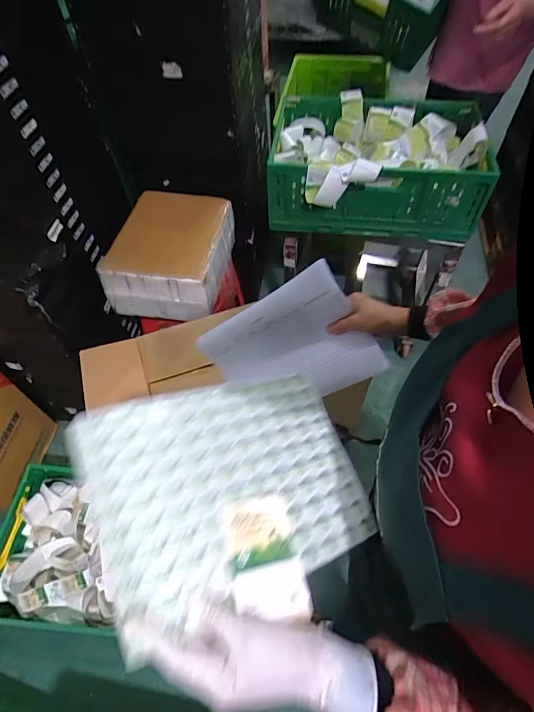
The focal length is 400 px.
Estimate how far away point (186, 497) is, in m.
0.387
